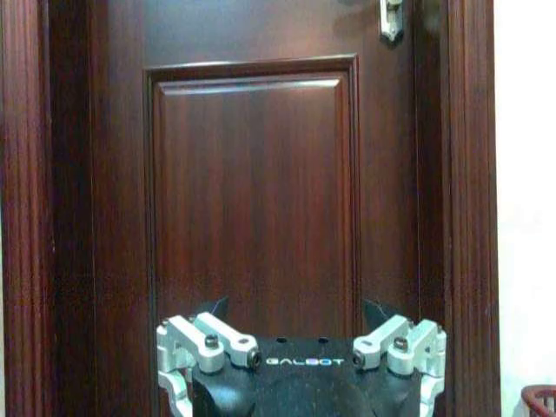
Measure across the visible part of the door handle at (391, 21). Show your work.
Real size ≈ 4.4 cm
Opposite edges: (380, 21), (402, 21)
Size in the image = 402 − 380 = 22 px
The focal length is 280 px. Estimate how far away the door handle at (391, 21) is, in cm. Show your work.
Depth = focal length × real size ÷ size in the image = 280 × 4.4 ÷ 22 = 56.0 cm
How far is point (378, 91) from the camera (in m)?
0.581
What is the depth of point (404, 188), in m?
0.577
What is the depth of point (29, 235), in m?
0.484
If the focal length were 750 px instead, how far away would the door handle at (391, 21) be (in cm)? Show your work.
Depth = focal length × real size ÷ size in the image = 750 × 4.4 ÷ 22 = 150.0 cm
